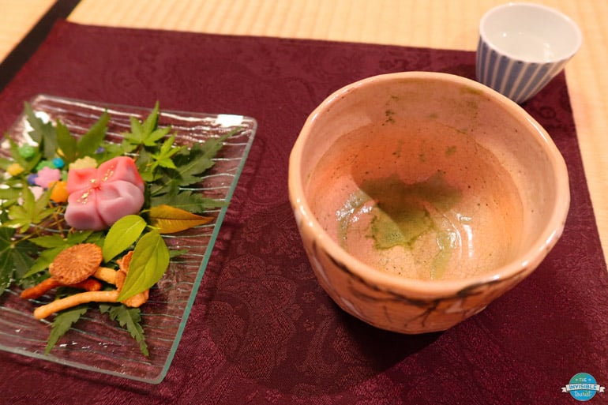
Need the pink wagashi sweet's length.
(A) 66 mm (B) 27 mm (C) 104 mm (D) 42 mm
D
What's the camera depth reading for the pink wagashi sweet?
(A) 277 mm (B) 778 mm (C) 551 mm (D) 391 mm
A
